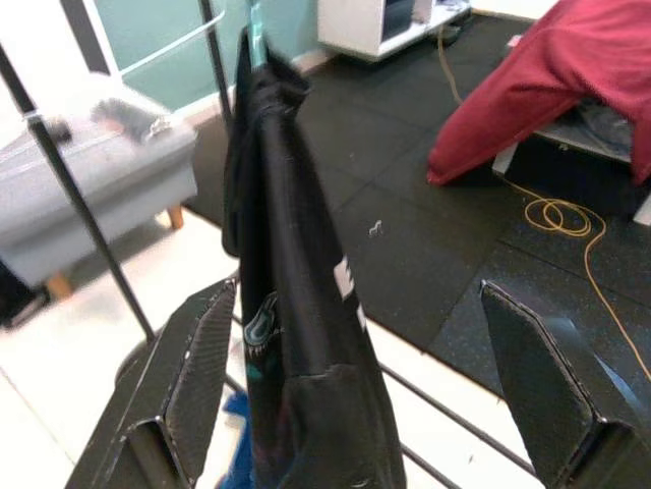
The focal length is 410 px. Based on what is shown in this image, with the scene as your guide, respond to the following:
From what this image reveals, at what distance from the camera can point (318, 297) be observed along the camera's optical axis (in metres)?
0.16

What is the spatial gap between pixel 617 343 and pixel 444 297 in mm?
382

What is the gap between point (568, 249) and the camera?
1.12 m

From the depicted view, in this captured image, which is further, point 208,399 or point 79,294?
point 79,294

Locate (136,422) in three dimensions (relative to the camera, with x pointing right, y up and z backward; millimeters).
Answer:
(-31, -30, -67)

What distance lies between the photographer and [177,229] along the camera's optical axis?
1.23 meters

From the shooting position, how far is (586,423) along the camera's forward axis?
0.230ft

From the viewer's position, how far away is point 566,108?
1.02 metres

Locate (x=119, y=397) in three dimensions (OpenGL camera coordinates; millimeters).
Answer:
(-36, -28, -72)

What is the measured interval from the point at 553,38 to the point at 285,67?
1046 millimetres

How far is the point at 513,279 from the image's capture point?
1.04 meters

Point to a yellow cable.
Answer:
(570, 219)

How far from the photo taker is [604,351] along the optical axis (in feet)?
2.92

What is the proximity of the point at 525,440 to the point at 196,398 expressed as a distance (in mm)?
74

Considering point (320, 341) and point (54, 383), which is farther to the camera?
point (54, 383)

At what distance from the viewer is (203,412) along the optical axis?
81 millimetres

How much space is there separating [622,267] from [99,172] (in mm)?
1302

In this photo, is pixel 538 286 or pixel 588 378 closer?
pixel 588 378
